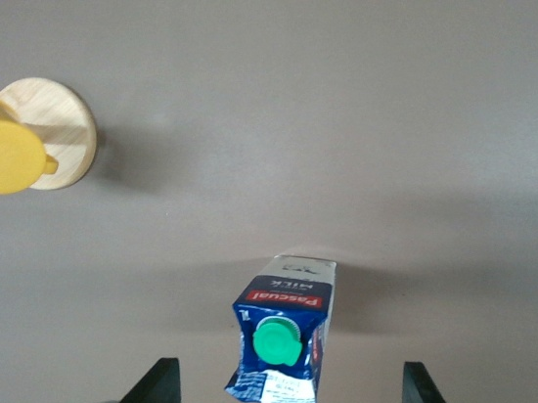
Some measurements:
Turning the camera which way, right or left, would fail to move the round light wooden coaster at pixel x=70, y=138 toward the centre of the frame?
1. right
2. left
1
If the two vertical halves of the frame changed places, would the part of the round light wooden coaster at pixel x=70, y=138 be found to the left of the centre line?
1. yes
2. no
2
